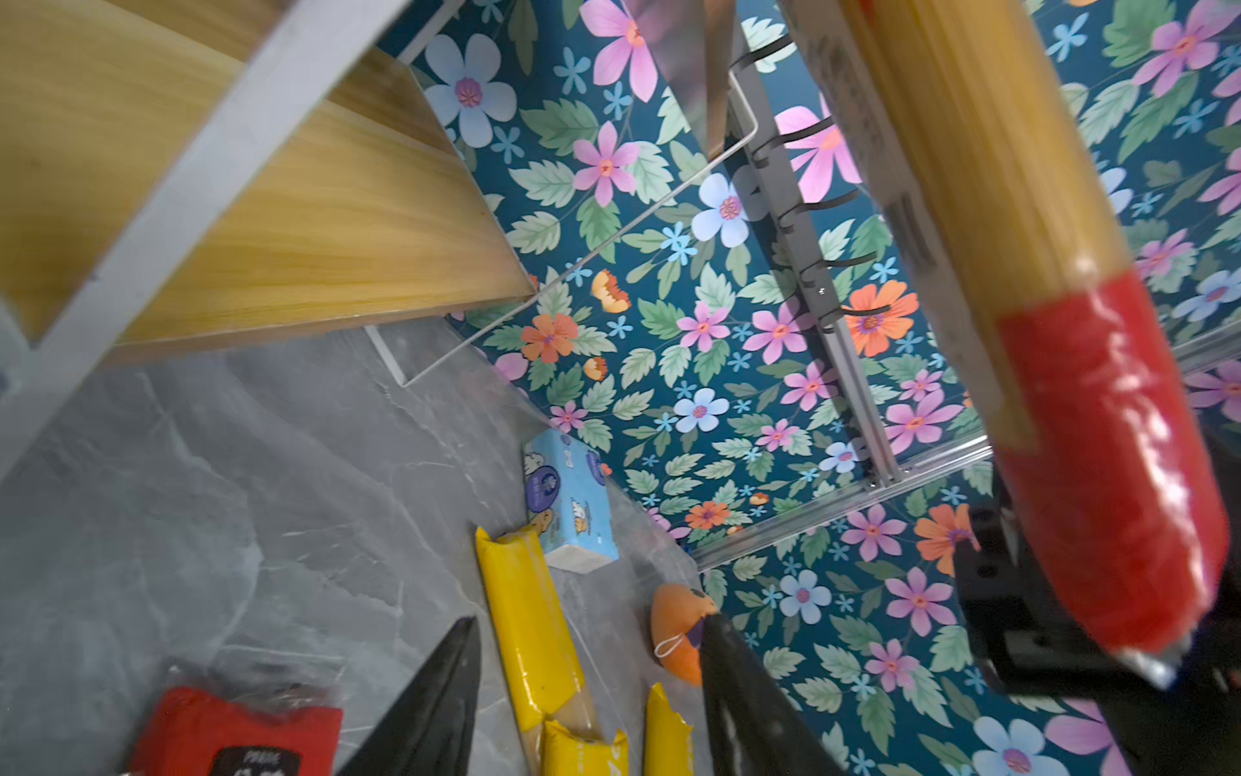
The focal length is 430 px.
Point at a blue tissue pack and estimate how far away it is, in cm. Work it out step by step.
Location: (566, 486)
Edge pixels: (527, 508), (607, 494)
Size in pixels = sqrt((607 - 527)^2 + (508 - 494)^2) = 81 px
Real size: about 9.8 cm
Depth = focal length * real size / size in pixels = 430 * 9.8 / 81 = 52.0 cm
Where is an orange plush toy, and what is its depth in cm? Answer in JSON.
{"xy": [678, 607], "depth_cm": 56.2}
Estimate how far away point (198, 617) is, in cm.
22.2
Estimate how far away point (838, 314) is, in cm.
54.6
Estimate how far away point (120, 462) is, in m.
0.224
